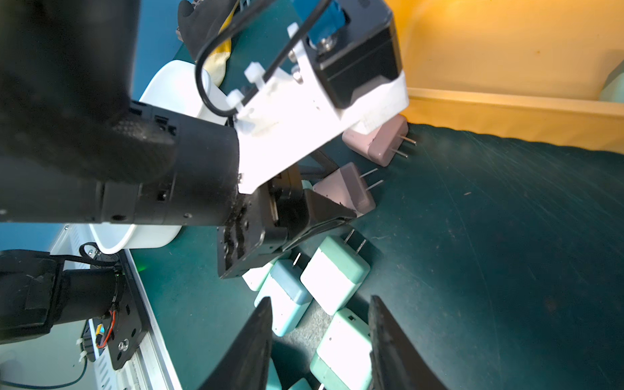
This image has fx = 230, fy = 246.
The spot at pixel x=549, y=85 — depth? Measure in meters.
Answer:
Somewhere near 0.165 m.
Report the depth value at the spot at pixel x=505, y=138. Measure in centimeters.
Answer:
About 17.3 cm from the camera.
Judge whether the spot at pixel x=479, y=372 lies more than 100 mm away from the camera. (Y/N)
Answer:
Y
